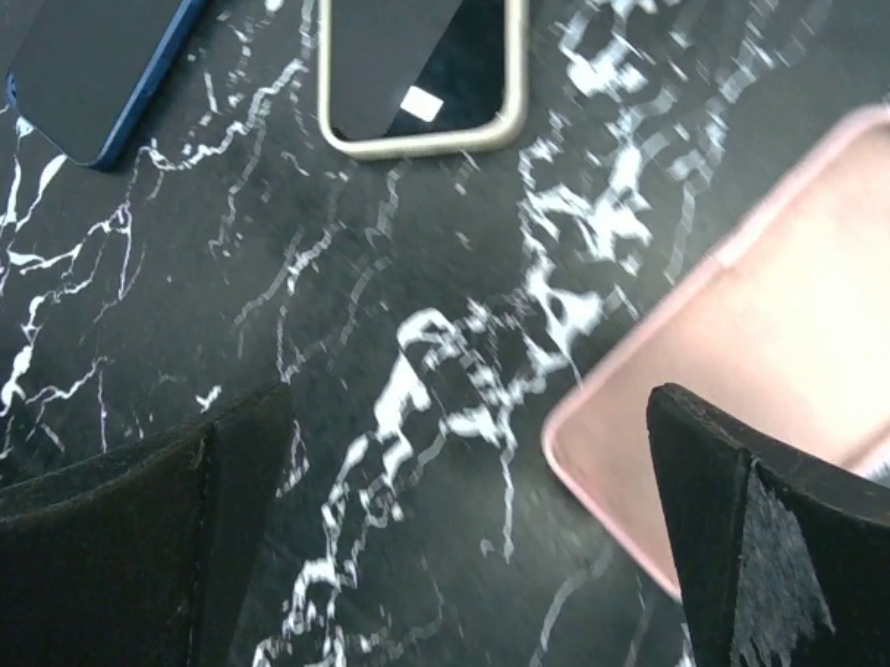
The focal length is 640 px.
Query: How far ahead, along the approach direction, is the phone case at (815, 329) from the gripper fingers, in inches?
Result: 1.5 inches
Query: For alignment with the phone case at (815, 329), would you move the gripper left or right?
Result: right
